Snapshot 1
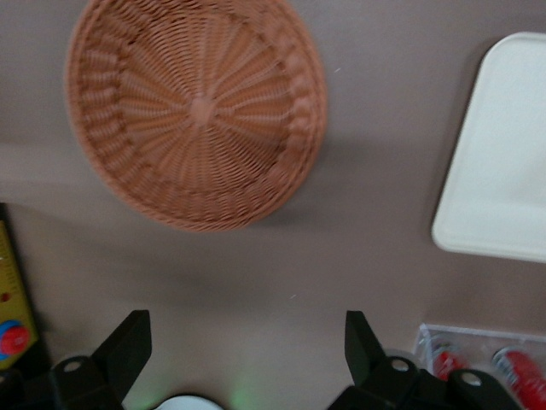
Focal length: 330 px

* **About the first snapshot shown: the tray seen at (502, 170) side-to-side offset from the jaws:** 29.9 cm to the right
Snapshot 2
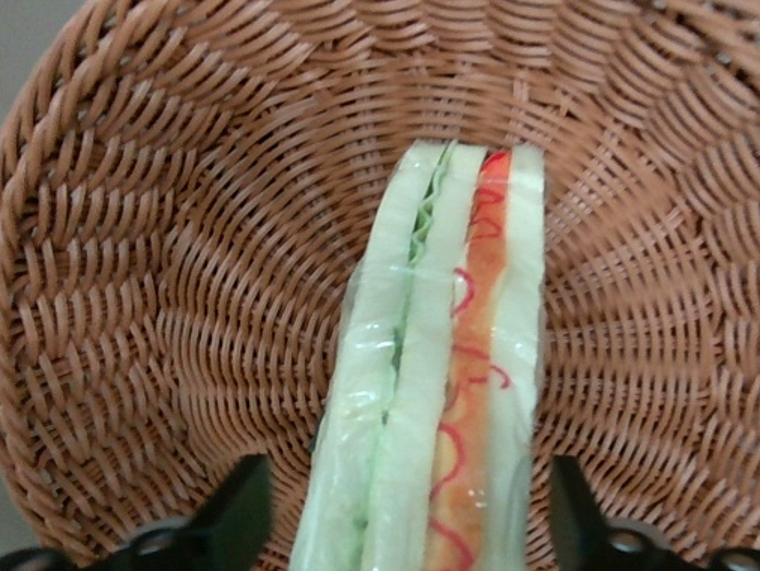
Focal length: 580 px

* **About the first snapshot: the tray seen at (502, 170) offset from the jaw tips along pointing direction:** 26.0 cm
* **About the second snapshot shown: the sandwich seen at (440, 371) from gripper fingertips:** 4.1 cm
